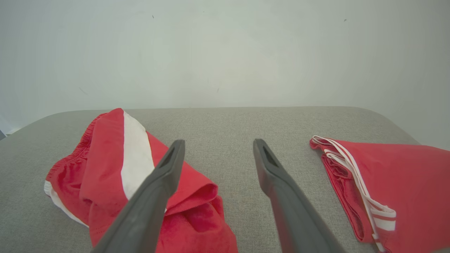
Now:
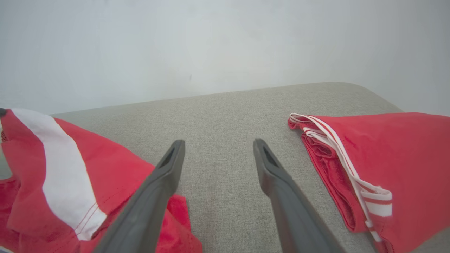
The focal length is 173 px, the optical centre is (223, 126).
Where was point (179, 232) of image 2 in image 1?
[221, 223]
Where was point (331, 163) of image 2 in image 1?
[347, 183]
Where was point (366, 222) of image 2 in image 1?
[373, 234]
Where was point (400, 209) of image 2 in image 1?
[403, 226]
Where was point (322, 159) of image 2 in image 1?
[339, 179]
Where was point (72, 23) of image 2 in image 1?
[120, 32]
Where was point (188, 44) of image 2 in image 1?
[220, 60]
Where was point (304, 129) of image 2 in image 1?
[325, 151]
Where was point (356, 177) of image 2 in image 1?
[367, 197]
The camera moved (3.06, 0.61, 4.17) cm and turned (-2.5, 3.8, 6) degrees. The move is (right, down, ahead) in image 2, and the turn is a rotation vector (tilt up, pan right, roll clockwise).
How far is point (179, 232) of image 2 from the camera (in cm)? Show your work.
In image 1: (221, 223)
Lens distortion: small
Corrected for the turn = (221, 223) rotated by (2.5, -3.8, -6) degrees = (219, 214)
Disparity in x = 219 − 179 = 40 px
Pixels from centre = 219 − 223 = -4 px
Depth = (focal length × move right − pixels from centre × move ahead) / disparity = (173 × 3.06 − (-4) × 4.17) / 40 = (529.38 − (-16.68)) / 40 = 546.06 / 40 = 13.7 cm
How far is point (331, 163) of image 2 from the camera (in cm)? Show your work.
In image 1: (347, 183)
Lens distortion: small
Corrected for the turn = (347, 183) rotated by (2.5, -3.8, -6) degrees = (334, 161)
Disparity in x = 334 − 331 = 3 px, too small to triangulate
Depth ≈ 18.3 cm
